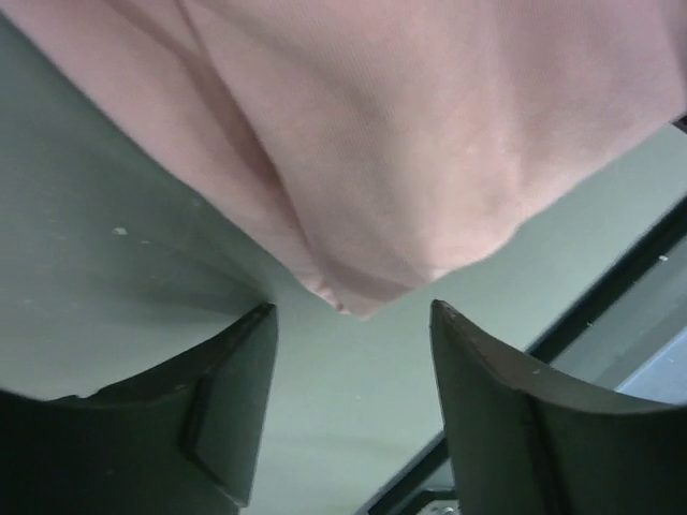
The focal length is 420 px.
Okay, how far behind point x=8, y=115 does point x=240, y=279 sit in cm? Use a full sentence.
Along the optical axis, point x=240, y=279 lies beyond point x=8, y=115 by 5.0 cm.
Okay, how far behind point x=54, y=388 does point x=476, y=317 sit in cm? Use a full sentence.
Along the optical axis, point x=476, y=317 lies beyond point x=54, y=388 by 7.7 cm.
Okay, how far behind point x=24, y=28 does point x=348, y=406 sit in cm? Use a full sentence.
Along the optical axis, point x=348, y=406 lies beyond point x=24, y=28 by 13.0 cm.
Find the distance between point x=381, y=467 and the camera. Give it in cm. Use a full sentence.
Measured from the camera, point x=381, y=467 is 26.8 cm away.
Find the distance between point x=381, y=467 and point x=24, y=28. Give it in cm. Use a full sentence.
The distance from point x=381, y=467 to point x=24, y=28 is 27.3 cm.
